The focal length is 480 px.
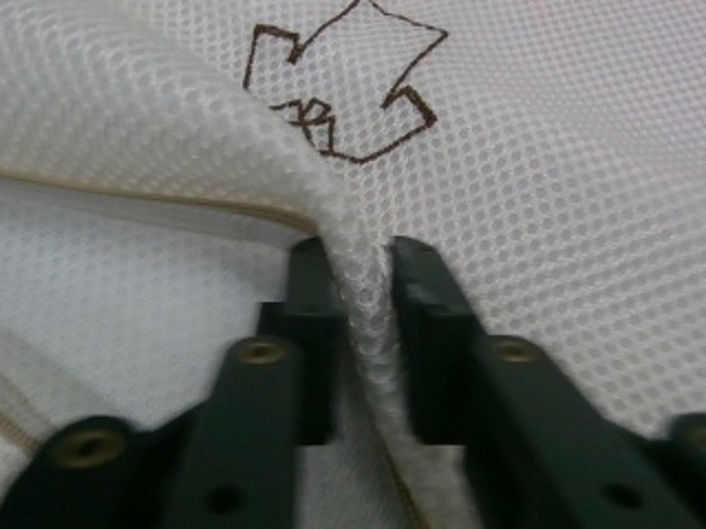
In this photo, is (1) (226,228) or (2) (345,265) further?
(1) (226,228)

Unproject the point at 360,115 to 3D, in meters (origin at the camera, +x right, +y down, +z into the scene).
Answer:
(0.002, -0.043, 0.140)

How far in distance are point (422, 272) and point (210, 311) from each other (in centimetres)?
4.8

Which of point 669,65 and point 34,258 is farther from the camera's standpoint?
point 669,65

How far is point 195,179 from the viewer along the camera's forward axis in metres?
0.100

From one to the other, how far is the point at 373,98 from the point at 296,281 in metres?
0.079

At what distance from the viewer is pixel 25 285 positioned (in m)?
0.107

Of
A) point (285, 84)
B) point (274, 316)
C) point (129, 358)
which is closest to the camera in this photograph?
point (274, 316)

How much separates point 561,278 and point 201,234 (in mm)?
86

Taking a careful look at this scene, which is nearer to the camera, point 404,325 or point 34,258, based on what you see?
point 404,325

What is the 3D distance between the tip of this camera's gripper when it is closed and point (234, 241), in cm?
3.5

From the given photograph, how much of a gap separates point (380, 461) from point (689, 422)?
0.053 metres

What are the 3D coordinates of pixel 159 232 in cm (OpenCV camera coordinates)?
(-4.8, -0.8, 11.8)

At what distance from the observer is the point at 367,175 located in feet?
0.409

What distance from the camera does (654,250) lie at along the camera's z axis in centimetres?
11.5

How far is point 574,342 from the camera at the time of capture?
0.107 meters

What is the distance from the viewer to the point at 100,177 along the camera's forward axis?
4.12 inches

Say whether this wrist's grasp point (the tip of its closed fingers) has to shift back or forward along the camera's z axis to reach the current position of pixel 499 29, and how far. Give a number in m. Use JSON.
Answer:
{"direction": "forward", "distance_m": 0.055}

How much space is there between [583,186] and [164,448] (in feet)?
0.353

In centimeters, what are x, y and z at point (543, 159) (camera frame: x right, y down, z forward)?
(4.7, -2.6, 12.1)

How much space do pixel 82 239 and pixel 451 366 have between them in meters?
0.093

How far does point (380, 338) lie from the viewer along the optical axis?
8.9 cm

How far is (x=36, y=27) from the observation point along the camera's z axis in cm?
10.1

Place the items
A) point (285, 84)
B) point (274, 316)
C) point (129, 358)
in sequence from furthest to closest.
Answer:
1. point (285, 84)
2. point (129, 358)
3. point (274, 316)

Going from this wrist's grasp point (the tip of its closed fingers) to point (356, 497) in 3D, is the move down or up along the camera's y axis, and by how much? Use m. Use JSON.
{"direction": "down", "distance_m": 0.039}

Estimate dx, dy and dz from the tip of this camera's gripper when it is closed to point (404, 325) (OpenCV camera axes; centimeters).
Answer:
(0.5, 0.4, -2.9)

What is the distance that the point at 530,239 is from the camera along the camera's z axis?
0.376ft
